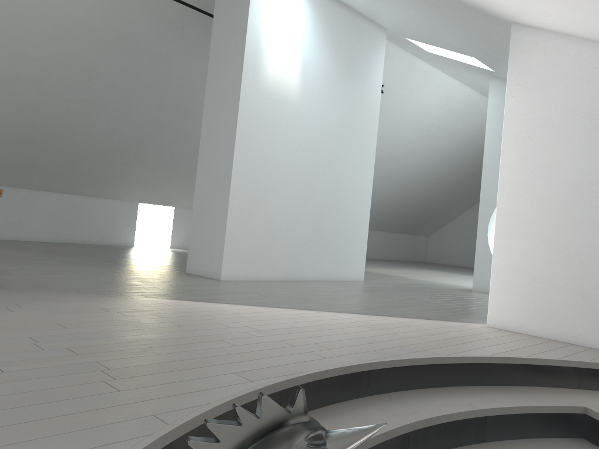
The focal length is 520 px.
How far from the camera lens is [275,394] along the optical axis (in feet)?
7.06

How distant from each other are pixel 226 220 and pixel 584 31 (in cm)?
387

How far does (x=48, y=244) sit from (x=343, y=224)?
519 centimetres

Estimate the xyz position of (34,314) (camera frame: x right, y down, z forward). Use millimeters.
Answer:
(-1554, 617, 3037)

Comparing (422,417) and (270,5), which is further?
(270,5)

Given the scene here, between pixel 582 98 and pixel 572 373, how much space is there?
2.09 meters

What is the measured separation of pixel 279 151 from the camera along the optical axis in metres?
6.41

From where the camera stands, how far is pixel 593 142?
12.9 ft

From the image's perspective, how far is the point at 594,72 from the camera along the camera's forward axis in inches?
156

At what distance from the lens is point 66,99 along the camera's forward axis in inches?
305

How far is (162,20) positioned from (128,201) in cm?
439

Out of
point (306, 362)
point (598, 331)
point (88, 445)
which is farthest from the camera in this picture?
point (598, 331)

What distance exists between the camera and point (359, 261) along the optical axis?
7648 millimetres

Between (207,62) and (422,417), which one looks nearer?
(422,417)

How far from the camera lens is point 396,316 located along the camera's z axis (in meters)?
4.39

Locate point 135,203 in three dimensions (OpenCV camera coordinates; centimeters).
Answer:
(-335, -11, 1058)

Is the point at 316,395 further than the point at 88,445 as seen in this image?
Yes

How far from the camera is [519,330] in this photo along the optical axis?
4163 millimetres

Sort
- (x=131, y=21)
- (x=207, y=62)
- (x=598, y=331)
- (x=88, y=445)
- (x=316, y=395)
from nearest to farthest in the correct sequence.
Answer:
(x=88, y=445)
(x=316, y=395)
(x=598, y=331)
(x=131, y=21)
(x=207, y=62)

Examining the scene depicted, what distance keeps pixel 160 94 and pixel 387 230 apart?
10245 millimetres

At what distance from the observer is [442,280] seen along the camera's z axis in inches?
372

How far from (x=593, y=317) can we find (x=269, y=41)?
448cm

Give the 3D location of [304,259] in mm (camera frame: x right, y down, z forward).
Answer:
(65, 669, 6811)
